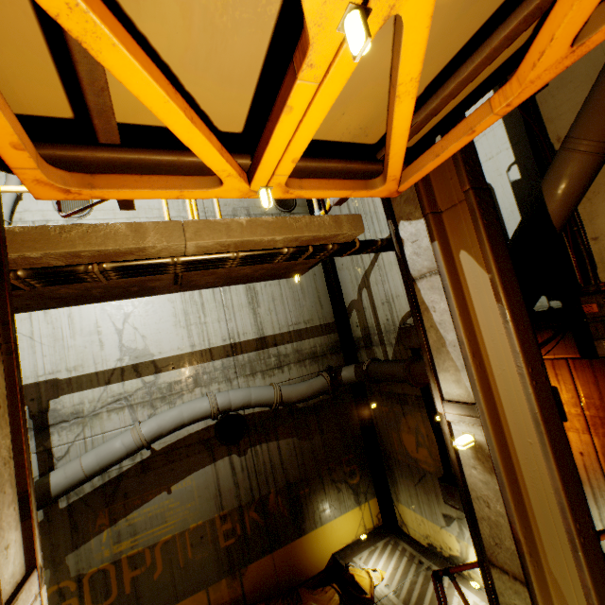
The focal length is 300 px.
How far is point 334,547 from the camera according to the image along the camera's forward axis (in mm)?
8398

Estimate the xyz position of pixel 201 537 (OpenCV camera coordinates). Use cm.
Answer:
(-241, 561, 723)

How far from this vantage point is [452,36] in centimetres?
158

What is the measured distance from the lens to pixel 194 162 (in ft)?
5.60

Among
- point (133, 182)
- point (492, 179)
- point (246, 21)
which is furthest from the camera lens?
point (492, 179)

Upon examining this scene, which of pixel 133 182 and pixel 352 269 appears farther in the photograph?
pixel 352 269

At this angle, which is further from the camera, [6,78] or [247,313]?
[247,313]

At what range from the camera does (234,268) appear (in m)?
3.89

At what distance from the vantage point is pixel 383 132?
227 centimetres

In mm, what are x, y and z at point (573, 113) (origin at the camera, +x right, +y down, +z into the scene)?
(3539, -2465, 3953)

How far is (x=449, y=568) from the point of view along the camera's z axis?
4.68 meters

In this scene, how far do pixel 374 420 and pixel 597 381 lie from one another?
5.77 metres

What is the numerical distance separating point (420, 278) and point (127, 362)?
7037 mm

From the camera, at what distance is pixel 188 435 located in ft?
24.7

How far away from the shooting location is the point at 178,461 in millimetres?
7336

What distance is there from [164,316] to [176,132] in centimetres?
727

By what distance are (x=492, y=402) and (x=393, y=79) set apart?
2615 mm

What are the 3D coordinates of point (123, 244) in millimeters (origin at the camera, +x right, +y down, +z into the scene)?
(-1486, -482, 2510)

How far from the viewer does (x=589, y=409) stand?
4281 mm

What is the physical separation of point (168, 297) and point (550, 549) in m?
8.11

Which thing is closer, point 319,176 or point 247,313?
point 319,176

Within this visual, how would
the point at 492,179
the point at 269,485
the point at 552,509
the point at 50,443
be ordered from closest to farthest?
1. the point at 552,509
2. the point at 492,179
3. the point at 50,443
4. the point at 269,485

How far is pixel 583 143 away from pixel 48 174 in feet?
16.7
